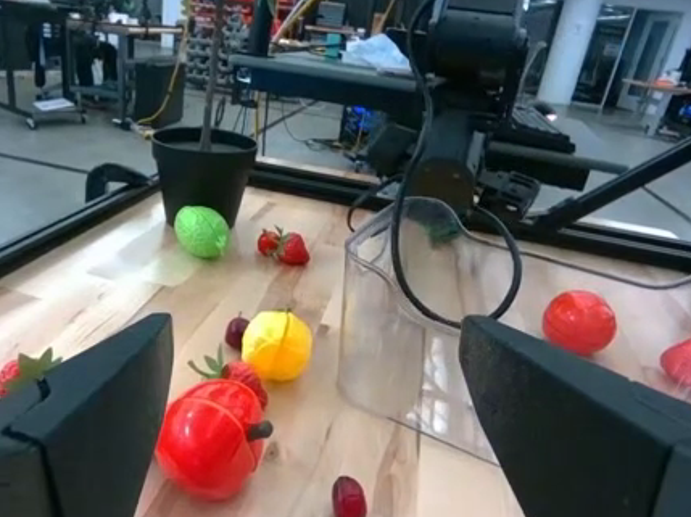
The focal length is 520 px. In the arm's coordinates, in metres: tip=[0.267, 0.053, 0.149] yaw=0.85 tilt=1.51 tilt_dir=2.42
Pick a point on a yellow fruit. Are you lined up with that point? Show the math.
Yellow fruit: pixel (276, 337)
Where the gripper would land if it went straight down: below the picture
Error right in the picture ≈ 0.006 m
Error up in the picture ≈ 0.213 m
Picture right, in the arm's axes = (cos(yaw), sin(yaw)) = (cos(0.85), sin(0.85)) = (0.660, 0.751)
Picture up, in the arm's axes = (-sin(yaw), cos(yaw)) = (-0.751, 0.660)
Move = error right × picture right + error up × picture up = 0.006 × (0.660, 0.751) + 0.213 × (-0.751, 0.660) = (-0.156, 0.145) m
Target = tip + move = (0.267, 0.053) + (-0.156, 0.145) = (0.111, 0.198) m
Distance to move = √((-0.156)² + 0.145²) = 0.213 m
Lined up (within 0.02 m)? 0.213 ≥ 0.02, so no
